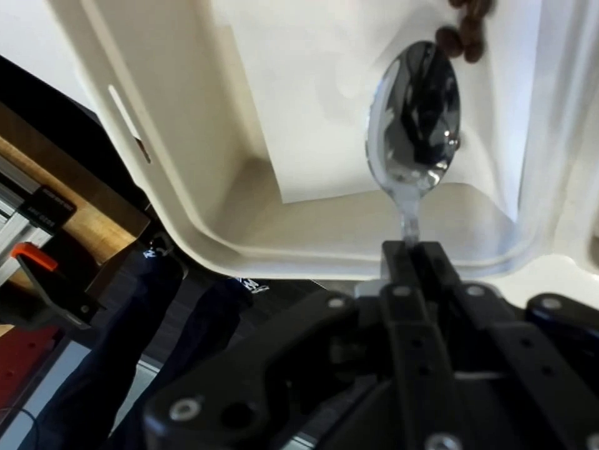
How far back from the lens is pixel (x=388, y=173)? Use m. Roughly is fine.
The distance from the camera to pixel (x=388, y=173) is 0.16 m.
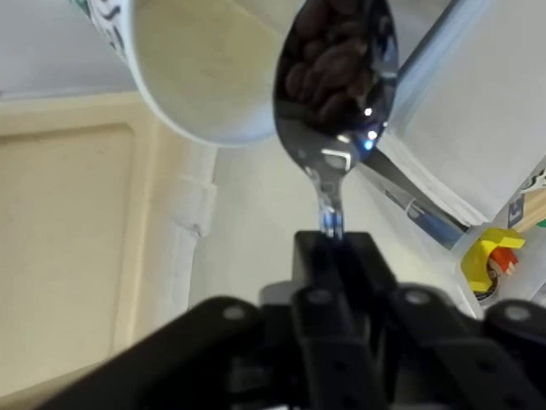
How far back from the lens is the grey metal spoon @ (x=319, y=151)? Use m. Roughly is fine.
The distance from the camera to the grey metal spoon @ (x=319, y=151) is 0.17 m.
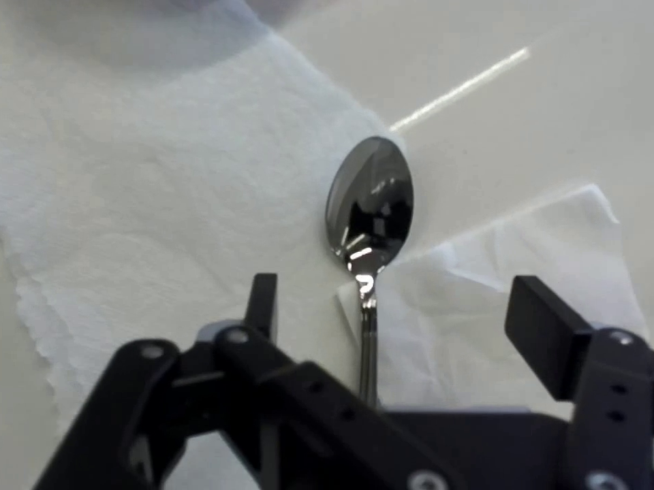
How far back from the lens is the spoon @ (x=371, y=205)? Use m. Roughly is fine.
The distance from the camera to the spoon @ (x=371, y=205) is 0.20 m.
